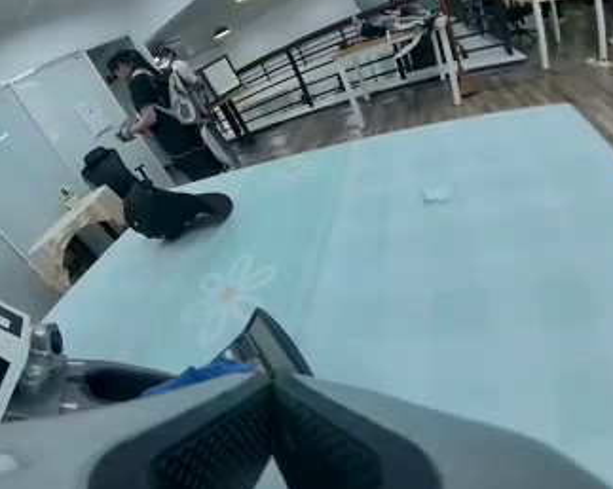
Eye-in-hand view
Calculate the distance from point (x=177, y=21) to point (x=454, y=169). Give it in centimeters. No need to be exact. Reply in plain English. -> Measured point to point, point (x=177, y=21) and point (x=454, y=169) are 491 cm apart.
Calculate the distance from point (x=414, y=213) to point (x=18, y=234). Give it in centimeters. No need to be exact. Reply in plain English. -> Measured point to point, point (x=414, y=213) and point (x=18, y=234) are 354 cm apart.
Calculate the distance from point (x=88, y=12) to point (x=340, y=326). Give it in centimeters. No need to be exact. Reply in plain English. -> Measured point to point, point (x=88, y=12) and point (x=340, y=326) are 484 cm apart.
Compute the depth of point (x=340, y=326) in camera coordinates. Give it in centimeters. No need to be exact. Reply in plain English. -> The z-distance from the camera to point (x=340, y=326) is 30 cm.
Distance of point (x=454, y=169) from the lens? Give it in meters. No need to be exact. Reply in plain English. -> Point (x=454, y=169) is at a depth of 0.42 m.
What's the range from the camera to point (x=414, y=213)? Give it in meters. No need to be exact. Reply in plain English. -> Relative to the camera, point (x=414, y=213) sits at a depth of 0.39 m.
